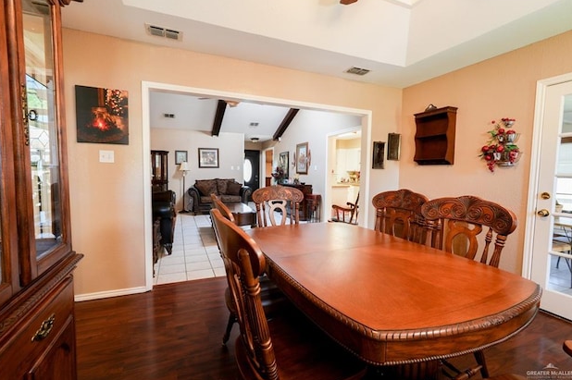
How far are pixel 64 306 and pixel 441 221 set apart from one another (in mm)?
1975

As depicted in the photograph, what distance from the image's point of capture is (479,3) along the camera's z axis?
2134 mm

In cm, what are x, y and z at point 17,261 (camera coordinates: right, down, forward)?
(-76, 20, 72)

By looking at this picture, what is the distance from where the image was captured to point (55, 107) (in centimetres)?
104

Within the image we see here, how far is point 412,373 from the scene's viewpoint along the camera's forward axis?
980 mm

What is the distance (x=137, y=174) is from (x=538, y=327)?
3.63m

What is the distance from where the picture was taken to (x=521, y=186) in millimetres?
2463

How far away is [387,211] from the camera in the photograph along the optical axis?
2.12 meters

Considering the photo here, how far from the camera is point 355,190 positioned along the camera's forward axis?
727cm

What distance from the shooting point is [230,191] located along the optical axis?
24.6 feet

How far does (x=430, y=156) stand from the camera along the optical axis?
132 inches

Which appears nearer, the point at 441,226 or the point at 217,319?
the point at 441,226

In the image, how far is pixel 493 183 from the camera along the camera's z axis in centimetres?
268

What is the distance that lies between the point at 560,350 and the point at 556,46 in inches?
94.7

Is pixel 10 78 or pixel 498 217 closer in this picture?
pixel 10 78

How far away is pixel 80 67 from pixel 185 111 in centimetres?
454

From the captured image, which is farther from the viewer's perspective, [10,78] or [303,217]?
[303,217]

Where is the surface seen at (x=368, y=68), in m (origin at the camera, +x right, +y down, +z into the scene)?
(0.96, -1.41, 3.00)

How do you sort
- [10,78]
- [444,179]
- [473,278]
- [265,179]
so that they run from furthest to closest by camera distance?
[265,179]
[444,179]
[473,278]
[10,78]

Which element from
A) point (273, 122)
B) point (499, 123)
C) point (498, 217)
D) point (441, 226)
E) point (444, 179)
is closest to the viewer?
point (498, 217)

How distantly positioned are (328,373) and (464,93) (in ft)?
10.7

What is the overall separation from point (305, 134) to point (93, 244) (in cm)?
536

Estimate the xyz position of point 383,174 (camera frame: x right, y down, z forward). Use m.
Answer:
(1.40, -0.23, 3.72)
